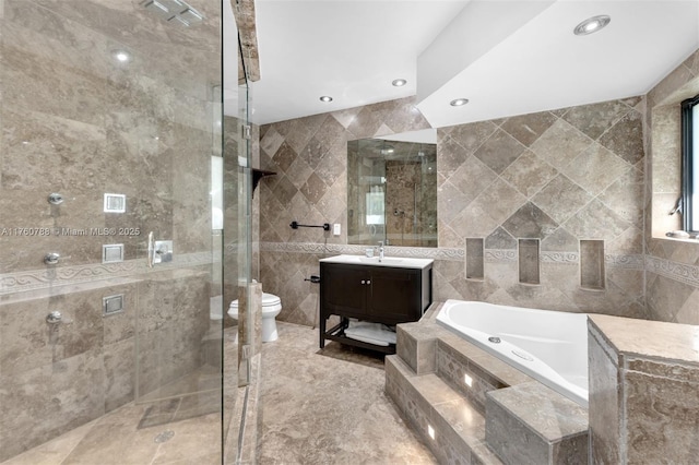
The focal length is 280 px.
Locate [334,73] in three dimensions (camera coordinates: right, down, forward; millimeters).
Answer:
(-123, -1324, 2355)

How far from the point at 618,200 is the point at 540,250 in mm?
621

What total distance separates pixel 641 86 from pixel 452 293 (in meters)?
1.95

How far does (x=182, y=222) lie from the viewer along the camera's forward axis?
1.95 m

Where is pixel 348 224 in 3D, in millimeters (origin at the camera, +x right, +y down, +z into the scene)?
(-6, -89, 3057)

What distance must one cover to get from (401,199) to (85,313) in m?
2.49

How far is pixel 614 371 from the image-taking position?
67 cm

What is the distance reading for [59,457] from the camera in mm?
1323

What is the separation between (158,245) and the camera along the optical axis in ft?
6.14

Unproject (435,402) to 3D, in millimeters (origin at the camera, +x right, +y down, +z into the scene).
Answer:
(439, 870, 1447)

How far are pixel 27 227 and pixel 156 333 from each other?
0.90 metres

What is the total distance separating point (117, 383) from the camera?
1.69 metres

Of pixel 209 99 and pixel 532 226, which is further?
pixel 532 226

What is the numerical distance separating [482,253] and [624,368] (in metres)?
2.01

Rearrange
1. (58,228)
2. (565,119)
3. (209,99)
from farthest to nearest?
1. (565,119)
2. (209,99)
3. (58,228)

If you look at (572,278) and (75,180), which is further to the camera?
(572,278)

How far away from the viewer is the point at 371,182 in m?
3.00

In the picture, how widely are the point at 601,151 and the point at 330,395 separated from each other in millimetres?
2662

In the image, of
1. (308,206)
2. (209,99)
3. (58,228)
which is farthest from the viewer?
(308,206)

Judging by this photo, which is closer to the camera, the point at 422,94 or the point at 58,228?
the point at 58,228

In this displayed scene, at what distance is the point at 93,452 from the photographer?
1362 millimetres

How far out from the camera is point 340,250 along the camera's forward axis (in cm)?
309

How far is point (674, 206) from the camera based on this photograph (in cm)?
187
